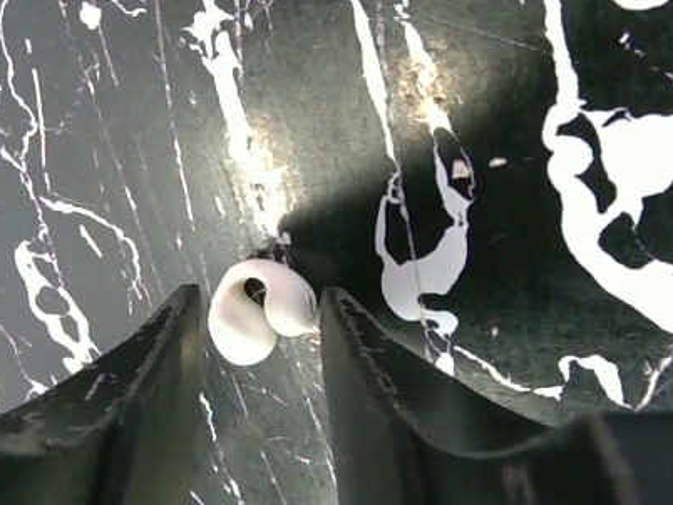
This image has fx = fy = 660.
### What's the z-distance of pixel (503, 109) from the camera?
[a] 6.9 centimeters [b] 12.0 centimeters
[b] 12.0 centimeters

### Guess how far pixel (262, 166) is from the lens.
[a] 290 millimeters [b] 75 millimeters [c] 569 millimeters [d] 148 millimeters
[d] 148 millimeters

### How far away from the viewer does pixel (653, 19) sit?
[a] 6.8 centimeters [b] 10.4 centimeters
[b] 10.4 centimeters

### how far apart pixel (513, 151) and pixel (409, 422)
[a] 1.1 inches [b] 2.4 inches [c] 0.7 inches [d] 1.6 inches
[b] 2.4 inches

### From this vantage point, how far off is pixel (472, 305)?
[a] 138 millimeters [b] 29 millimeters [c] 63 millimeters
[a] 138 millimeters

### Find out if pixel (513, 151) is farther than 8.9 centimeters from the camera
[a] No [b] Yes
[b] Yes

